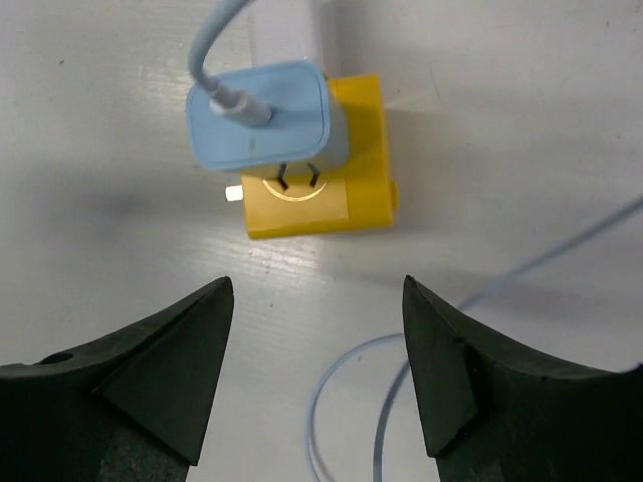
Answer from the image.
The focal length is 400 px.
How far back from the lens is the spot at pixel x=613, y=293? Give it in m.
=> ~0.197 meters
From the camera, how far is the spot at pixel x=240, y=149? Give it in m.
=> ~0.111 meters
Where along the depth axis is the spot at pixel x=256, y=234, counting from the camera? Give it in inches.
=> ~6.2 inches
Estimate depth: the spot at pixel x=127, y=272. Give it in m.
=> ~0.246 meters
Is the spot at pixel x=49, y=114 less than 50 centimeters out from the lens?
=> yep
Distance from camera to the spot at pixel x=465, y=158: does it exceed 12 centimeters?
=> yep
